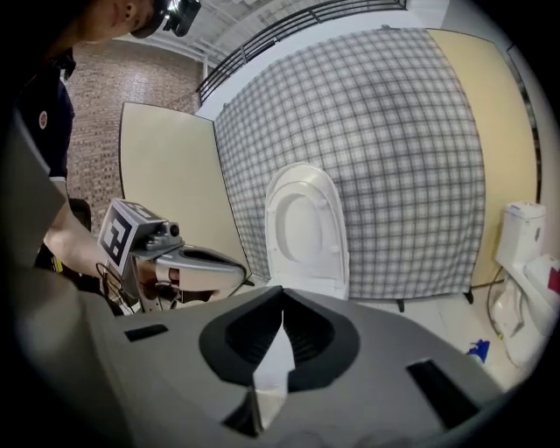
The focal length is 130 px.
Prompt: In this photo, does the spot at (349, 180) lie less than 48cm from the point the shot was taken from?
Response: no

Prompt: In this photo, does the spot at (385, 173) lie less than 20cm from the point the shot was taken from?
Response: no

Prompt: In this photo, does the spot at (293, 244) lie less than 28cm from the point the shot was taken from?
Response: no

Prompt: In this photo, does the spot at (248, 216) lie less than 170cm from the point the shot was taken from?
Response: yes

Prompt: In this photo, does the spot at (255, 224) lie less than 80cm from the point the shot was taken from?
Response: no

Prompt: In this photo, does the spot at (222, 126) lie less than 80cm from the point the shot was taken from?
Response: no

